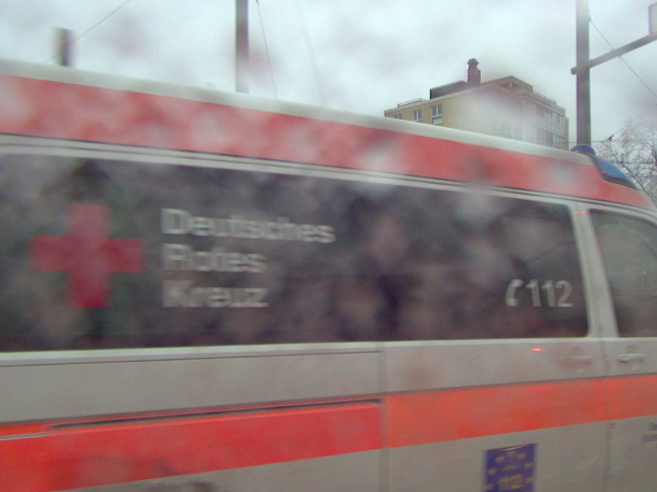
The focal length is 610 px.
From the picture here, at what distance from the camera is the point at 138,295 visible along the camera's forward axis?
1.71 m

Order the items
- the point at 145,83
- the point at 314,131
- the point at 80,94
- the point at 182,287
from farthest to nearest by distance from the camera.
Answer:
the point at 314,131, the point at 145,83, the point at 80,94, the point at 182,287

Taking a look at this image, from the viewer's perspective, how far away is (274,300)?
2.01 meters

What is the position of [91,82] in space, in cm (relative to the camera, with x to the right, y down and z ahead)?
(-70, -46, 181)

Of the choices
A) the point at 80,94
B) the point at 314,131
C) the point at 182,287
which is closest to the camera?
the point at 182,287

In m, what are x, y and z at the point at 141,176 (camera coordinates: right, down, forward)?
(-0.58, -0.21, 1.90)

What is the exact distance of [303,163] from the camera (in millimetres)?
2179

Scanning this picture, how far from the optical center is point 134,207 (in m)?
1.74

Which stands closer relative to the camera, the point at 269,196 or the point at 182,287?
the point at 182,287

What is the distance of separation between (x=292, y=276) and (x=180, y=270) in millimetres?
449

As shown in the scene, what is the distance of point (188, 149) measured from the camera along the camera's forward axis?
186 centimetres

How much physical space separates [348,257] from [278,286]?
28 cm

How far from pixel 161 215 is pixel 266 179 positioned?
18.4 inches

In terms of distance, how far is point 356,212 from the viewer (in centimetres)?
217

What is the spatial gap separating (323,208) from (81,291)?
0.86m

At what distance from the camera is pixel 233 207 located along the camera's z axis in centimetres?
191

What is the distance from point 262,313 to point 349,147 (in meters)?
0.70

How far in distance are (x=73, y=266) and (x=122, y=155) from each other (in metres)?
0.35

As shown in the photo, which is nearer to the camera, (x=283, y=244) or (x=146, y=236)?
(x=146, y=236)

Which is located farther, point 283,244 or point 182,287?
point 283,244

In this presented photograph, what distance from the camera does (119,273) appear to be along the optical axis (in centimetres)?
164

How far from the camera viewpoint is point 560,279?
2647 mm

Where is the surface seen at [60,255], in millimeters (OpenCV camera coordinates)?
(-657, 22, 1485)
